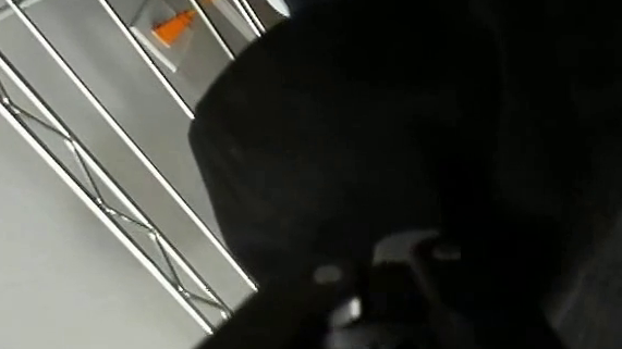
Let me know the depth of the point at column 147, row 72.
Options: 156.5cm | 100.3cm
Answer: 100.3cm
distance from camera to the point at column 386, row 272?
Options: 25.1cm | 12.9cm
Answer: 12.9cm
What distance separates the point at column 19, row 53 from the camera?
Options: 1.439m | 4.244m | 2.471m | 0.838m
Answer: 0.838m
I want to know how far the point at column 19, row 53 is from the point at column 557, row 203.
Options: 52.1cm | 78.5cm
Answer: 78.5cm
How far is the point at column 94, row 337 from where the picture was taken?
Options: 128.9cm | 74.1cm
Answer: 74.1cm
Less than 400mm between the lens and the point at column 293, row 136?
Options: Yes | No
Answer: Yes
